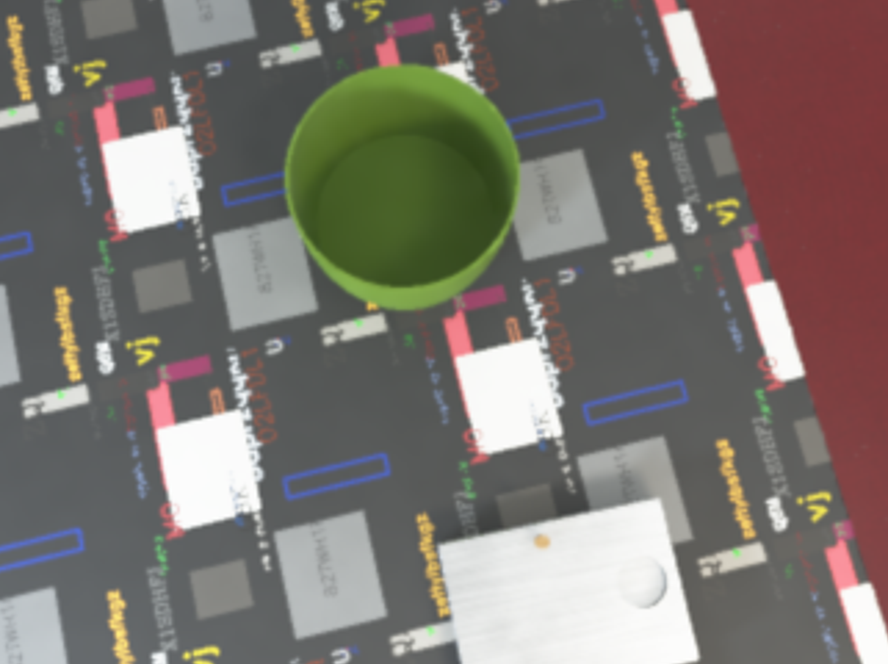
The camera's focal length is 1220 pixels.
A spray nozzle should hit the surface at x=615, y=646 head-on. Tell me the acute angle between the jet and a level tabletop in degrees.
90
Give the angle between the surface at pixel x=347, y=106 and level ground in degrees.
87
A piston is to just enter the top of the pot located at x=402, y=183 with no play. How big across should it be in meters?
0.13
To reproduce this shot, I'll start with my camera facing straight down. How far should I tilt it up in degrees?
9
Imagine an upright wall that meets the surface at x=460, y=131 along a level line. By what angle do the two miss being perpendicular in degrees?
84
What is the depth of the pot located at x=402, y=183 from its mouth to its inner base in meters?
0.10
